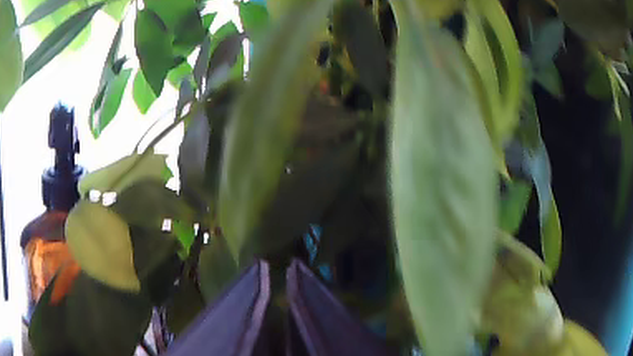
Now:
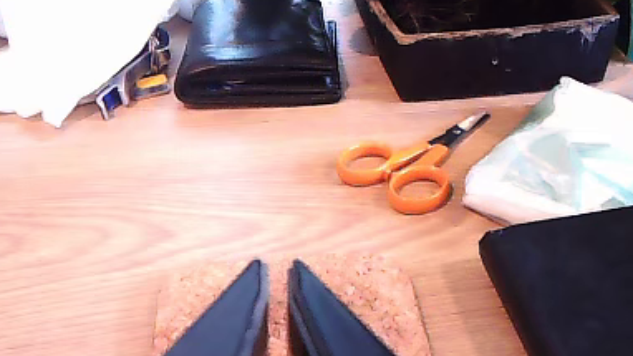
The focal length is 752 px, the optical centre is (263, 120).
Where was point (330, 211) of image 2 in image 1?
out of view
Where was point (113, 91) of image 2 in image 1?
out of view
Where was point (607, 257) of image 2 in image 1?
out of view
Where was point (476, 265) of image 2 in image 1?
out of view
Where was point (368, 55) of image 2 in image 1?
out of view
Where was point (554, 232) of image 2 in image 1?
out of view
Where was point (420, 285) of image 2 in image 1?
out of view
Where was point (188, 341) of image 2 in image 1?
on the gripper
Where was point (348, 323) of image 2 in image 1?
on the gripper
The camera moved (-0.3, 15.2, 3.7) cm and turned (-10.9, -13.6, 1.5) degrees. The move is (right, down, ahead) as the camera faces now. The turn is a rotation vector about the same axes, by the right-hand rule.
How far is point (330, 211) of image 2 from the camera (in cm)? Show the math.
In image 1: out of view, so can't triangulate
Depth ≈ 34.3 cm
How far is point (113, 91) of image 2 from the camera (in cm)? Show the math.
In image 1: out of view, so can't triangulate
Depth ≈ 42.9 cm
